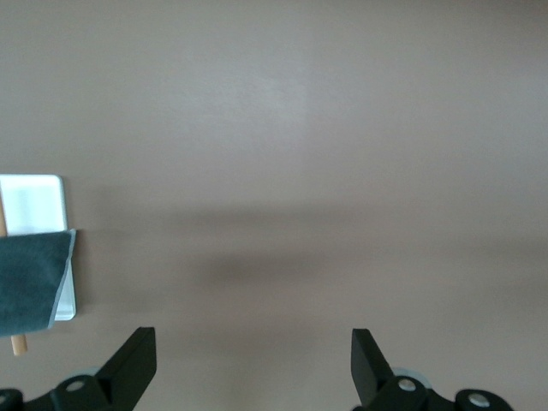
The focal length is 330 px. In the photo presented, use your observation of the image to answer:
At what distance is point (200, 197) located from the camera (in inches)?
20.89

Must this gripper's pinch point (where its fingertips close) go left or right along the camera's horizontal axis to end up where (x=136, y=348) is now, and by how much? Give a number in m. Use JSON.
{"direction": "left", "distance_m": 0.045}

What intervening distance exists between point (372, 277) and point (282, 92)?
1.126 ft

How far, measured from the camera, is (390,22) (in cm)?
49.4

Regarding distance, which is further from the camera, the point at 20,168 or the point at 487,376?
the point at 487,376

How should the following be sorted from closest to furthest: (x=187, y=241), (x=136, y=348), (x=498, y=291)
(x=136, y=348), (x=187, y=241), (x=498, y=291)

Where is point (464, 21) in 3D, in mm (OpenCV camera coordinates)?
(285, -285, 500)

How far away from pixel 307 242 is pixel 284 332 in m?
0.169

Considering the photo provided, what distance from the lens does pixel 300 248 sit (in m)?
0.556

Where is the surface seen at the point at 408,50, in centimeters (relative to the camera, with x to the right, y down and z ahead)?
(20.2, -24.3, 50.3)

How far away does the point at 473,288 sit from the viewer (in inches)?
23.15

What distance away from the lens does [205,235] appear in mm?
543

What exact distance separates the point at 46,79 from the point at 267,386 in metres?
0.620

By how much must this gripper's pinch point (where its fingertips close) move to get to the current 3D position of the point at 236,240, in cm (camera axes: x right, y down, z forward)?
(-5.5, -1.1, 38.3)

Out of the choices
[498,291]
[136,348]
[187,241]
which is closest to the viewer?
[136,348]

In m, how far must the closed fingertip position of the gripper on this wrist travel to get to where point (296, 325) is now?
0.445

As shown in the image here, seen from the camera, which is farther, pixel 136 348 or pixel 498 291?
pixel 498 291

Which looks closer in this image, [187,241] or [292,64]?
[292,64]

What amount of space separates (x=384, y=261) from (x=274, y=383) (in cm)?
29.8

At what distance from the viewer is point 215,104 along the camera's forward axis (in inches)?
19.84

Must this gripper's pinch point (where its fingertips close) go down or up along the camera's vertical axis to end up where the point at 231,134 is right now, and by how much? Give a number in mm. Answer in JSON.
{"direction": "up", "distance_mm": 179}

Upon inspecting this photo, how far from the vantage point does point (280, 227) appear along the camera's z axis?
0.547m

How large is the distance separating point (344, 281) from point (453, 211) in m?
0.218

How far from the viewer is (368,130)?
524 mm

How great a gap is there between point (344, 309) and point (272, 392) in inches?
8.13

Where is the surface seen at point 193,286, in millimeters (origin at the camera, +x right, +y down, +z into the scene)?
(-140, 130, 559)

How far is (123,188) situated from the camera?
1.711 feet
